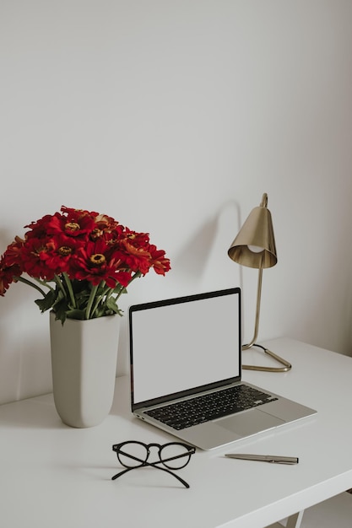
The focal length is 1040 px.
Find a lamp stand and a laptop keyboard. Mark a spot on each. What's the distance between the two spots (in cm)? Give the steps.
Lamp stand: pixel (255, 336), depth ≈ 235.1 cm
Laptop keyboard: pixel (209, 406), depth ≈ 198.0 cm
Difference in the image plane ≈ 15.8 cm
Depth difference = 235.1 - 198.0 = 37.1 cm
Total distance = √(difference in the image plane² + depth difference²) = √(15.8² + 37.1²) = 40.3 cm
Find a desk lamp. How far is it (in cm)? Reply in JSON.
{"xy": [258, 259], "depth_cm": 228.0}
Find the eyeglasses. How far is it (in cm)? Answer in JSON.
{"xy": [143, 453], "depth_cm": 179.8}
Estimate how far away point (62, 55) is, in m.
1.958
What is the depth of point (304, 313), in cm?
255.2
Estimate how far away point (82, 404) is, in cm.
186.4
